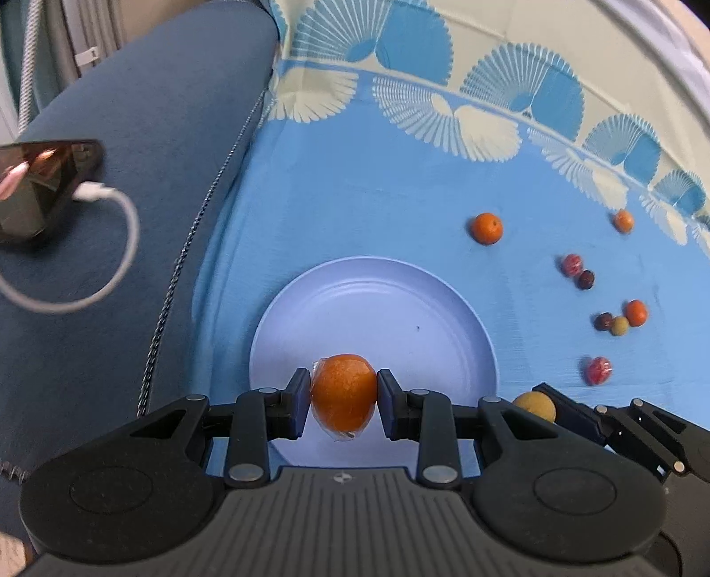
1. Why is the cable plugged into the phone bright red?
The cable plugged into the phone is actually white, not red.
2. Which one is less deep in the scene, the plate located at [435, 311] or the blue cloth located at [377, 213]? Tell me briefly.
The plate sits closer.
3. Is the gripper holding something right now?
Yes, it is.
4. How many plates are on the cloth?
There is one plate on the cloth.
5. what is distance of pixel [307, 247] to the camera
In centimeters, please. Tell me briefly.
Roughly 32.5 cm.
